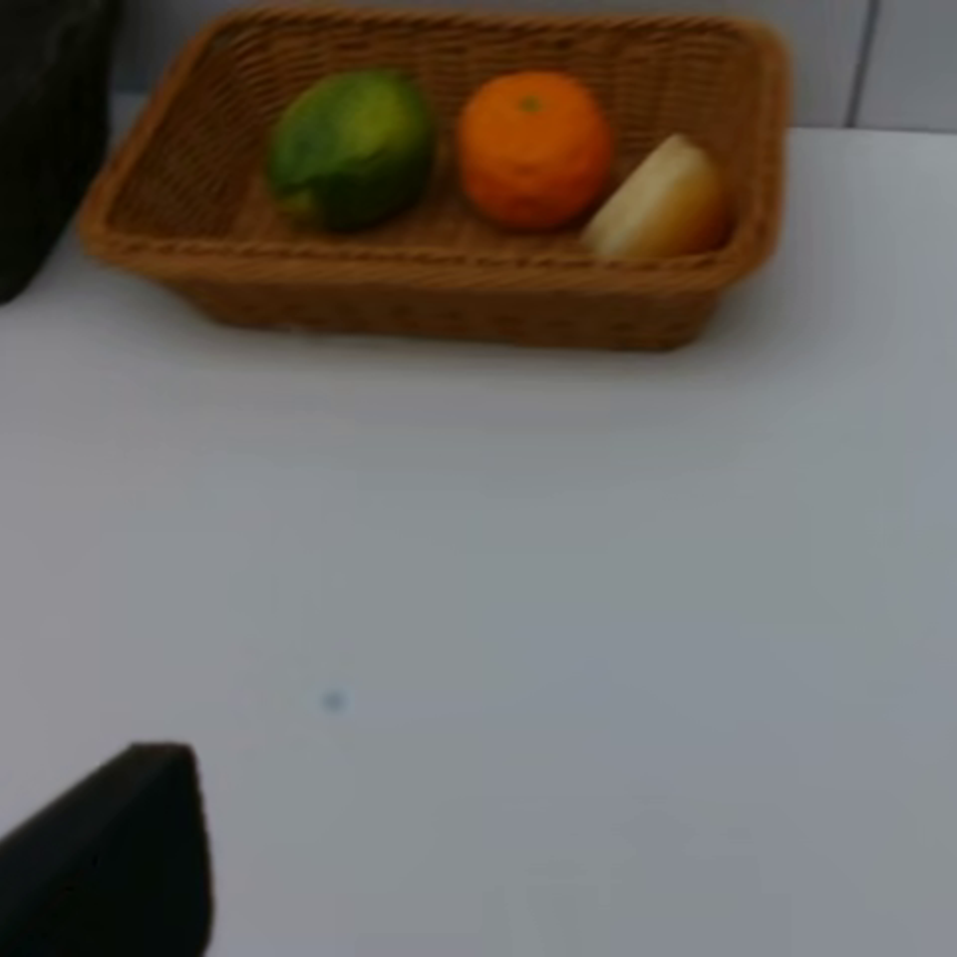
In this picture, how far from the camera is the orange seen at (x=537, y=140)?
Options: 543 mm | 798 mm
543 mm
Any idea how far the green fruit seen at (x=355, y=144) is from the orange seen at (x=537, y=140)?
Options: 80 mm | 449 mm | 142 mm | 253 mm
80 mm
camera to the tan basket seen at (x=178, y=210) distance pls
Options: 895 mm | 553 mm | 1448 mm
553 mm
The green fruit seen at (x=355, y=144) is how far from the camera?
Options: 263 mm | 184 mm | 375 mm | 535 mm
535 mm
